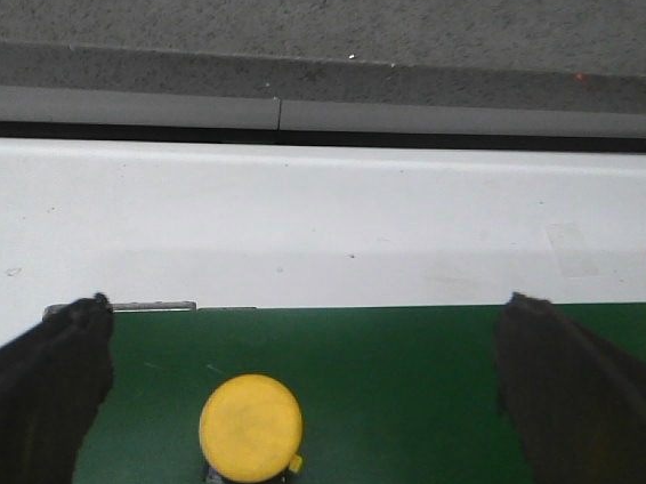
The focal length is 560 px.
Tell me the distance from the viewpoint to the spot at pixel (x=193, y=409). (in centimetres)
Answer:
Maybe 28.1 centimetres.
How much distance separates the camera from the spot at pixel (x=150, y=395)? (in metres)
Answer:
0.282 metres from the camera.
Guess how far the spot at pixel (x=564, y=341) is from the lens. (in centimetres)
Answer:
About 8.6 centimetres.
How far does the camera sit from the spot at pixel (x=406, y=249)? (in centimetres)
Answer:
Somewhere near 42.2 centimetres.
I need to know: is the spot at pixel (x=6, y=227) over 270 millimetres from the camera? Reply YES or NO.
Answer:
YES.
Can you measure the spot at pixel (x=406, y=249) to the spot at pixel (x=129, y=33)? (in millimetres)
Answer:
Looks like 248 millimetres.
